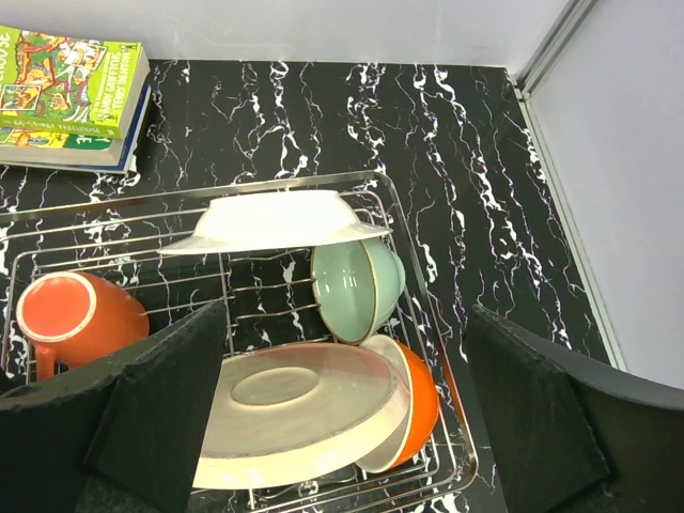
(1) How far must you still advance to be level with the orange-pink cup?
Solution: 96mm
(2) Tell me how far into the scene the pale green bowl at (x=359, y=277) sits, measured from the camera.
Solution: 436mm
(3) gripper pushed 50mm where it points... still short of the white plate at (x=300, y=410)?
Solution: no
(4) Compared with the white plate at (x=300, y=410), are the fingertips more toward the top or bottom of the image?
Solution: top
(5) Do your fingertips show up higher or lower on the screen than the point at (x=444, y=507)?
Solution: higher
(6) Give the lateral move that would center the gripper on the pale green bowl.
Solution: right 16mm
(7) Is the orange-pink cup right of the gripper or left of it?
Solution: left
